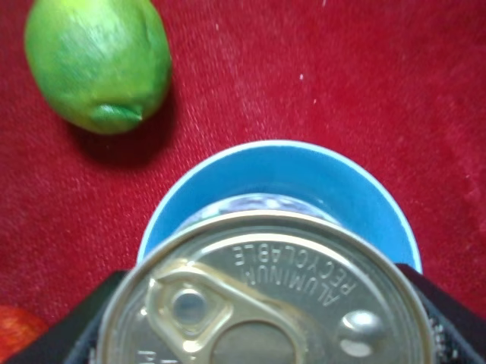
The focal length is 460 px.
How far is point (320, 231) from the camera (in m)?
0.090
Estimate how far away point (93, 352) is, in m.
0.085
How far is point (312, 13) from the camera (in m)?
0.249
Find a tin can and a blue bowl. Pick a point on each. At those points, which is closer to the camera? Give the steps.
Tin can: at (260, 280), depth: about 9.0 cm
Blue bowl: at (302, 171), depth: about 21.3 cm
Depths: 9.0 < 21.3
Closer: tin can
